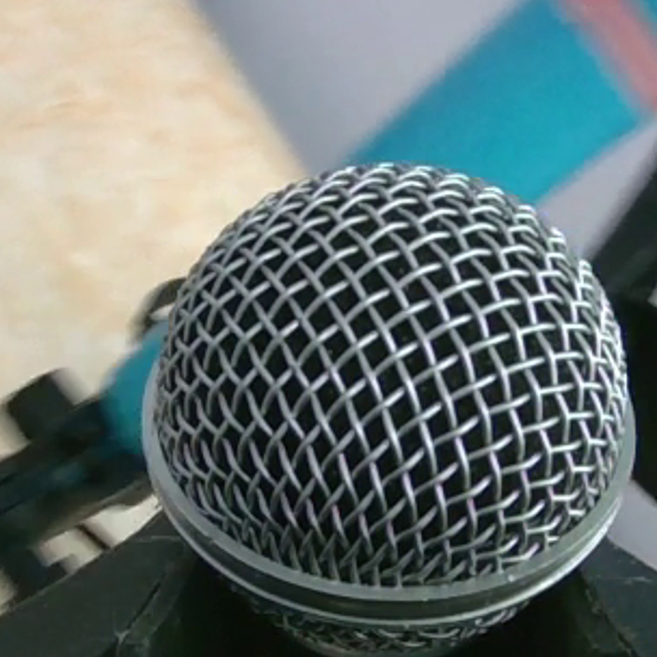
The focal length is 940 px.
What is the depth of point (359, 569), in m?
0.09
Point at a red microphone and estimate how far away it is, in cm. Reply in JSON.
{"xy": [387, 431], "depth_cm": 8.4}
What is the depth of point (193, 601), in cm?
9.0
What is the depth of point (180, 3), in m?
0.82
